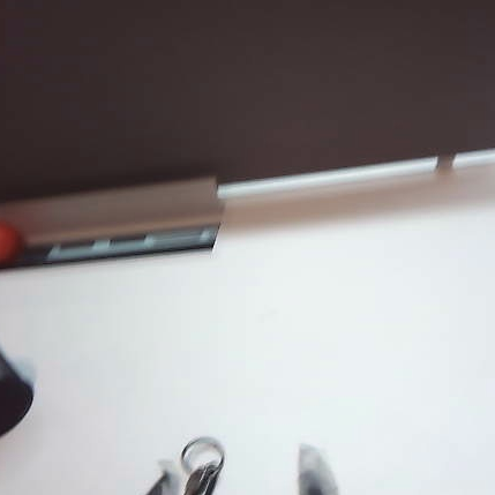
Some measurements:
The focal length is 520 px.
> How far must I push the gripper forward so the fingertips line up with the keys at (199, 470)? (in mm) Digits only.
225
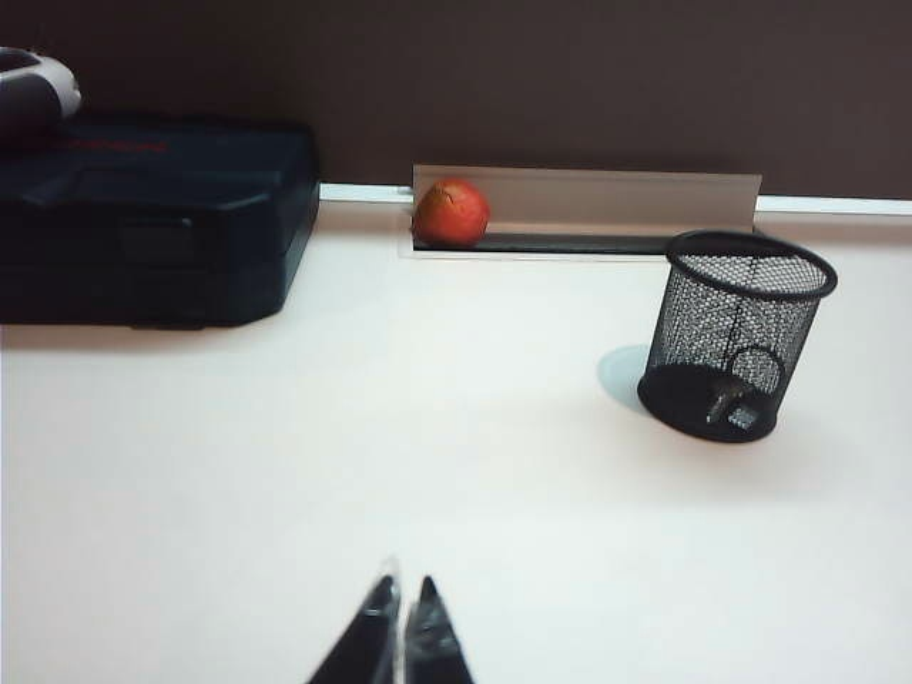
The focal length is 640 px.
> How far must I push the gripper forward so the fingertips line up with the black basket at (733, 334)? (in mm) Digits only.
244
